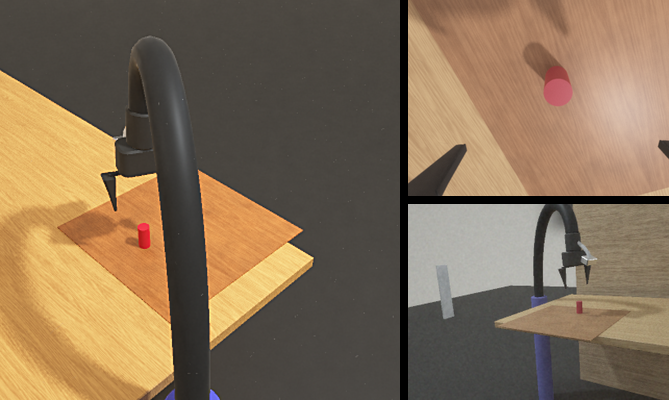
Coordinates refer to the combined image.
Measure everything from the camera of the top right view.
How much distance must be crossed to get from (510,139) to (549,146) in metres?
0.050

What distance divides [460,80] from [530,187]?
0.169 meters

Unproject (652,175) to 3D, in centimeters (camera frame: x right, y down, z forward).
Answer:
(15.1, 10.2, 24.8)

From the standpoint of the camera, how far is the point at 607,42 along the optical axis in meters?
0.192

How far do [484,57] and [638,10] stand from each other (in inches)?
6.21

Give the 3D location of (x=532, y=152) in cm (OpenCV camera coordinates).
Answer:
(-0.8, 7.0, 24.6)

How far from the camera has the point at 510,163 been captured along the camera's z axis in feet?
0.835

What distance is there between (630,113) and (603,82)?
0.050 m

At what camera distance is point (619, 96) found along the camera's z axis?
21.2 cm

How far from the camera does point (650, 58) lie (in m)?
0.195

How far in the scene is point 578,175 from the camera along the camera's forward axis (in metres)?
0.255

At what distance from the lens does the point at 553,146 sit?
24.1 centimetres

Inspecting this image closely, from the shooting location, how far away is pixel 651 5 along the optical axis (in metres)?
0.178

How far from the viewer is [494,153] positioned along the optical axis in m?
0.253

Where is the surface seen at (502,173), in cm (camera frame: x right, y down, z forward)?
(-5.0, 10.3, 26.4)

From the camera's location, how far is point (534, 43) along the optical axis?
197 mm

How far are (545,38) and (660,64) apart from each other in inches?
4.78
